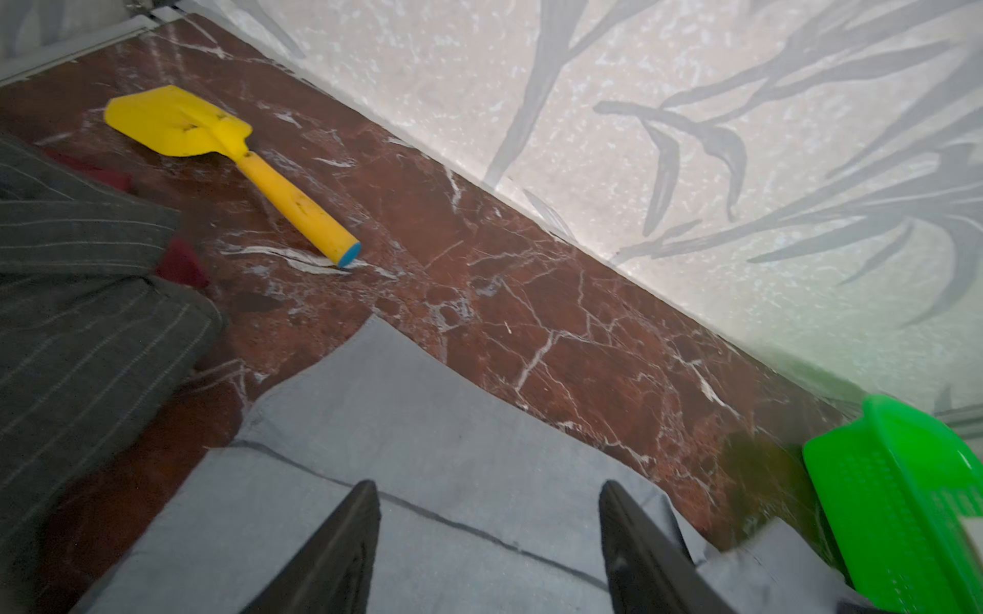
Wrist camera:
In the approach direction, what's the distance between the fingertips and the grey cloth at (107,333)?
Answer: 6.4 centimeters
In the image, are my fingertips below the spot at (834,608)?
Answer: no
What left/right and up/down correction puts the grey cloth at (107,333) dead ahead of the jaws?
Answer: 15.8 centimeters to the left, 1.4 centimeters up
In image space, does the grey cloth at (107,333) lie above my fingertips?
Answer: yes
